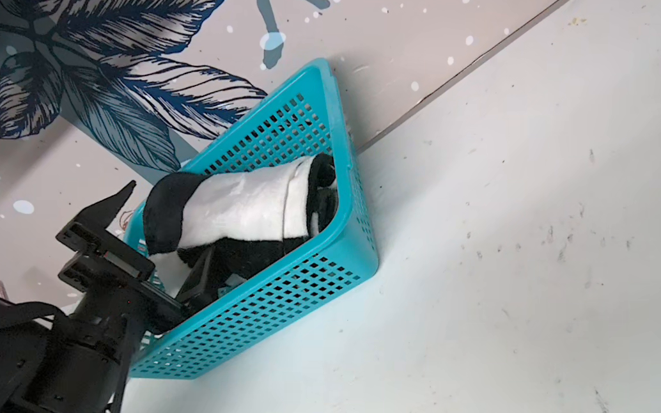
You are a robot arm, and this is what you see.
pixel (x=386, y=26) camera range ... 53 cm.
larger camera distance pixel (x=373, y=197) or pixel (x=12, y=163) ... Pixel (x=12, y=163).
pixel (x=576, y=81) or pixel (x=18, y=362) in front ... Pixel (x=18, y=362).
pixel (x=174, y=77) rearward offset from pixel (x=321, y=353) ... 15 cm.
distance from pixel (x=576, y=81) to pixel (x=174, y=77) ... 45 cm.
line length pixel (x=373, y=197) to pixel (x=18, y=362) ... 34 cm.
real distance pixel (x=12, y=163) to pixel (x=321, y=353) ... 50 cm.
